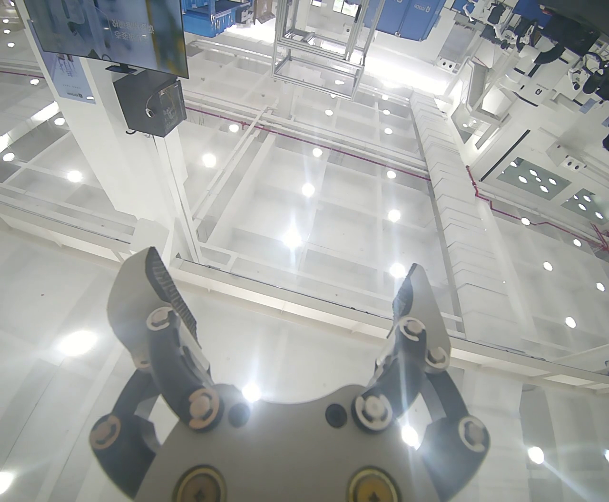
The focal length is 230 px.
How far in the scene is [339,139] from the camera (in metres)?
4.755

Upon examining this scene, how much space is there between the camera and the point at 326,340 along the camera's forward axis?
2.992 m

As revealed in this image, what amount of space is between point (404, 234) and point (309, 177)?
2.031 metres

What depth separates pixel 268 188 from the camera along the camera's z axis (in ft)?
13.362

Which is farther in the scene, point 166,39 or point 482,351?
point 482,351

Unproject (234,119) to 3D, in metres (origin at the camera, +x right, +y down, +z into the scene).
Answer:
(-1.135, -2.636, 4.409)

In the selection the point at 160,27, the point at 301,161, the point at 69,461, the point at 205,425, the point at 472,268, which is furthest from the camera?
the point at 301,161

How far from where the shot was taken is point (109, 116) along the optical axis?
1.260 metres

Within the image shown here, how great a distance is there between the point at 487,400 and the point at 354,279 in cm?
205.7

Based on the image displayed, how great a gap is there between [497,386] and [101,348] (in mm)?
4637

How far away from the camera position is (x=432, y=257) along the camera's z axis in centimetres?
383.7

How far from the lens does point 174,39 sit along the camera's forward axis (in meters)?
0.988

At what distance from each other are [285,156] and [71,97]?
3.649m

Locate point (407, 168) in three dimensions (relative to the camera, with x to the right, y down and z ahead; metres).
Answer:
(2.474, -1.820, 4.778)

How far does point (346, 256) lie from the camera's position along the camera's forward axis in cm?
344.8

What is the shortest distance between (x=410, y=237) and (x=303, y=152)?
264.4cm

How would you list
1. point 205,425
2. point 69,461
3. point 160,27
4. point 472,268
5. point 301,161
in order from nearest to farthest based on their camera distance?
1. point 205,425
2. point 160,27
3. point 69,461
4. point 472,268
5. point 301,161

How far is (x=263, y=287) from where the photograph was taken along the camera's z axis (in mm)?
2593

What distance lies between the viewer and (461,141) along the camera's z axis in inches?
207.27

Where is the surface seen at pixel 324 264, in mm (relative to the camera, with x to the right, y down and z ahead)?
(487, 169, 3455)

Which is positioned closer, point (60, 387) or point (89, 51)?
point (89, 51)

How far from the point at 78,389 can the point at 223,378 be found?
5.207ft

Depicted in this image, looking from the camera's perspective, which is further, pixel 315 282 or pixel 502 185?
pixel 502 185
